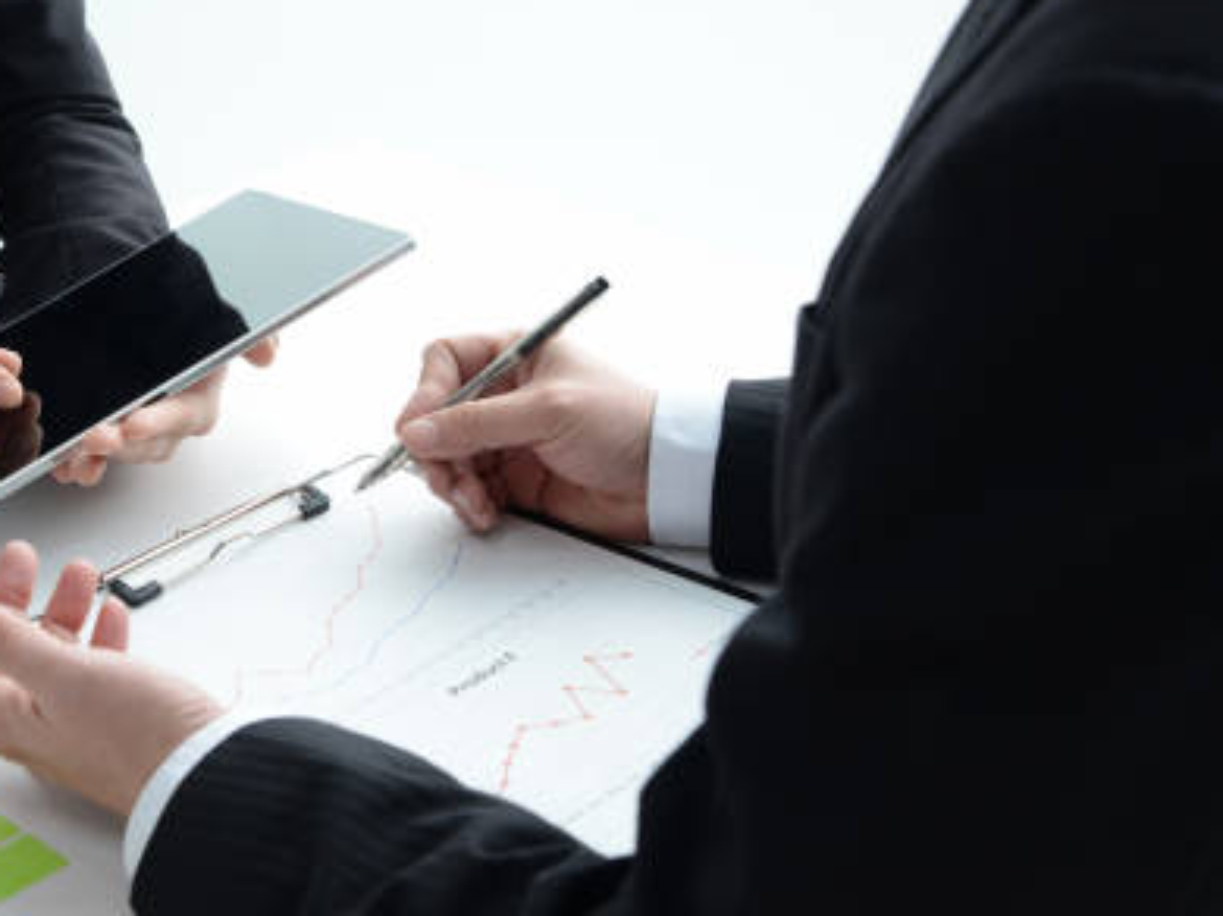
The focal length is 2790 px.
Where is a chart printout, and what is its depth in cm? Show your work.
Location: (459, 647)
Endpoints: (164, 597), (697, 697)
Span in pixels = √((697 - 164)² + (697 - 597)²) = 542 px
True span ≈ 20.3 cm
Depth = focal length · true span / span in pixels = 2790 · 20.3 / 542 = 104.5 cm
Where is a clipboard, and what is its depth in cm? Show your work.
Location: (312, 506)
Endpoints: (105, 569), (757, 594)
Span in pixels = √((757 - 105)² + (594 - 569)²) = 652 px
True span ≈ 26.0 cm
Depth = focal length · true span / span in pixels = 2790 · 26.0 / 652 = 111.3 cm
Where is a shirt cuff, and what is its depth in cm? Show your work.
Location: (685, 465)
Endpoints: (675, 544), (691, 390)
Span in pixels = √((691 - 675)² + (544 - 390)²) = 155 px
True span ≈ 6.0 cm
Depth = focal length · true span / span in pixels = 2790 · 6.0 / 155 = 108.0 cm
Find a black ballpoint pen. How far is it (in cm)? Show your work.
Location: (493, 374)
Endpoints: (359, 487), (606, 280)
Span in pixels = √((606 - 359)² + (487 - 280)²) = 322 px
True span ≈ 13.4 cm
Depth = focal length · true span / span in pixels = 2790 · 13.4 / 322 = 116.1 cm
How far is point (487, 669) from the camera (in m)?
1.029
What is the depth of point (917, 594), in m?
0.766
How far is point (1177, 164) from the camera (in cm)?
73.6
